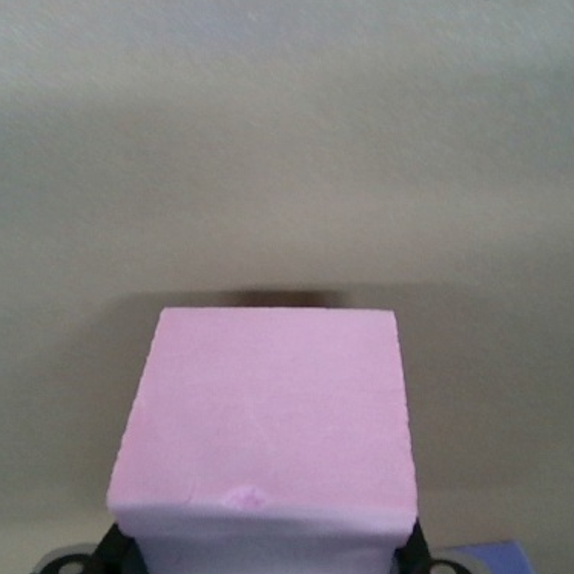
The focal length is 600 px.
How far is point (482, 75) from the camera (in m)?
0.17
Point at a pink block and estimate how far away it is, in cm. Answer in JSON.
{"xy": [263, 490], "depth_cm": 11.9}
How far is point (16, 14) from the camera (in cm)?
15.4
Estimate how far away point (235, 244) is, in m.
0.18
